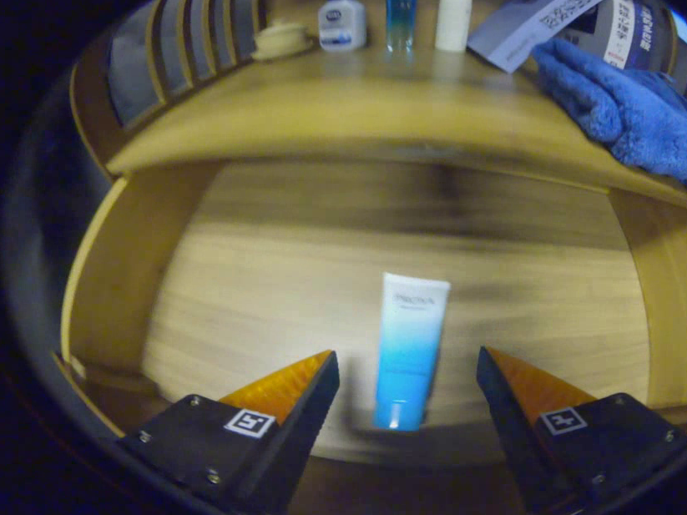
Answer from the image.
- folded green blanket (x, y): not in view
